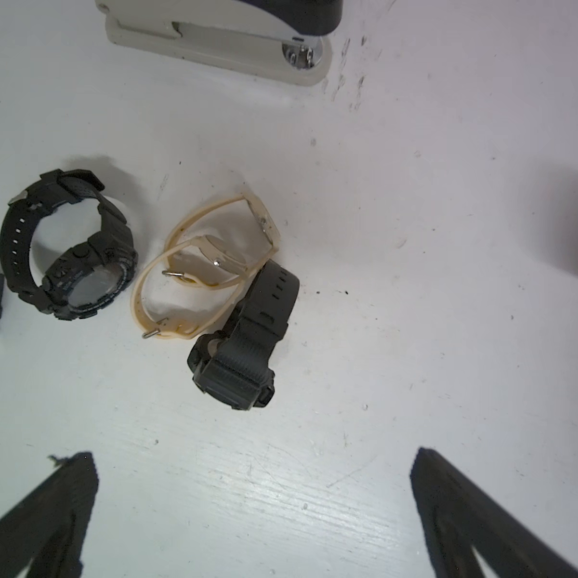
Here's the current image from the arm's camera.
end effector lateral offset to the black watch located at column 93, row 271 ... 8.9 cm to the left
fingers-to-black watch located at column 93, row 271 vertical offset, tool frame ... 1.4 cm up
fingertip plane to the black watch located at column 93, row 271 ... 10.0 cm
